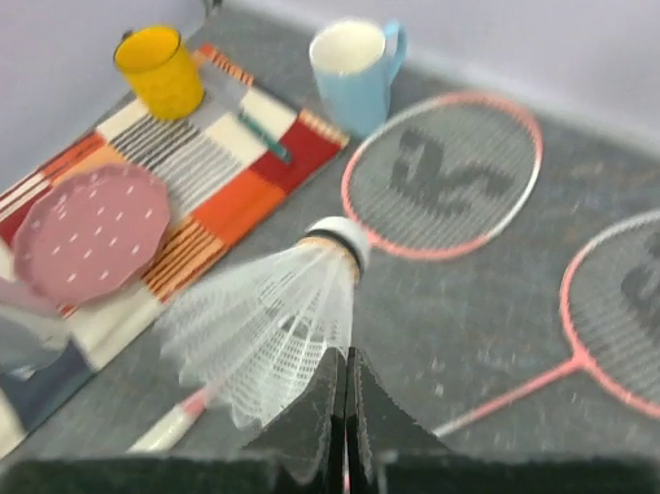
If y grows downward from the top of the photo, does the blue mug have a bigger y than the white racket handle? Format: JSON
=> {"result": "no"}
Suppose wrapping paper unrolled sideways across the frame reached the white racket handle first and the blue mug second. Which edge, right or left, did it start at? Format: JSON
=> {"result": "left"}
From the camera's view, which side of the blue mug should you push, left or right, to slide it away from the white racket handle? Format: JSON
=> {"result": "left"}
